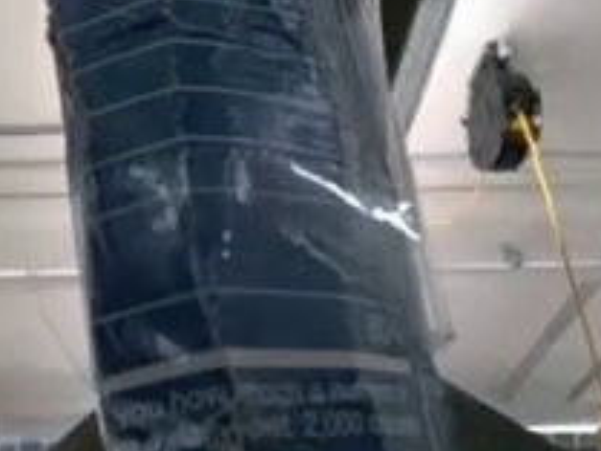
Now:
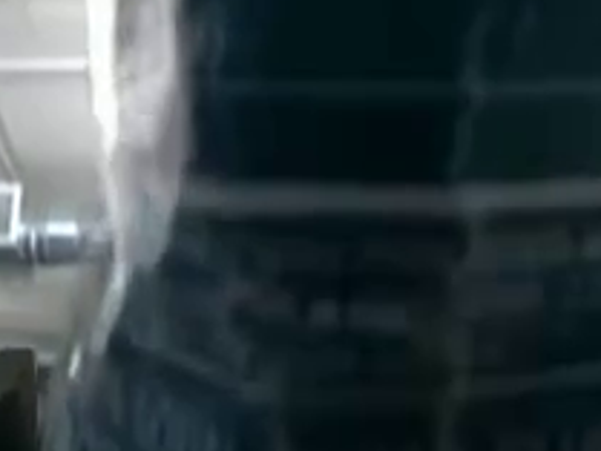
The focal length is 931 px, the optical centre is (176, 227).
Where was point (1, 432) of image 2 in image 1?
on the gripper
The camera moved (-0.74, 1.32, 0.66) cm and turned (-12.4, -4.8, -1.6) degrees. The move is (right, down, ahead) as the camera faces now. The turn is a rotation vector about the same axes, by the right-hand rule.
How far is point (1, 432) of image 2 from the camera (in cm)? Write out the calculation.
Same point in image 1: it moves with the camera, so can't triangulate
Depth by eye ≈ 8.9 cm
